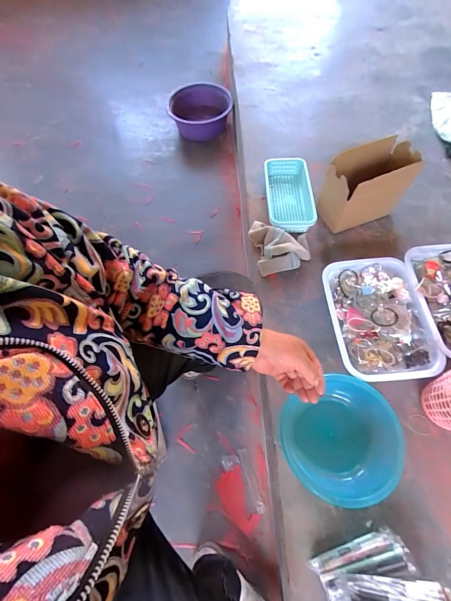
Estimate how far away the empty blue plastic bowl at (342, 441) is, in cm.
56.4
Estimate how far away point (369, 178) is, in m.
0.70
